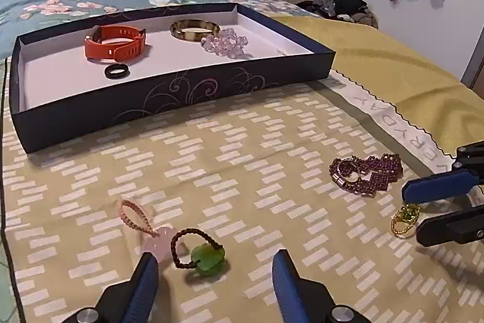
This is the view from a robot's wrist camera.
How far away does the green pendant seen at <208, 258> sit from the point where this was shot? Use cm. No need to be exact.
Approx. 13 cm

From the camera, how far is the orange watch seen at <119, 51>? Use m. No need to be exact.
Approx. 0.25 m

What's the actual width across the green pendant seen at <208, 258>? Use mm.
Approx. 15 mm

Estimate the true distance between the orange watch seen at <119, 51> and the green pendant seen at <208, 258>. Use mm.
Approx. 219 mm

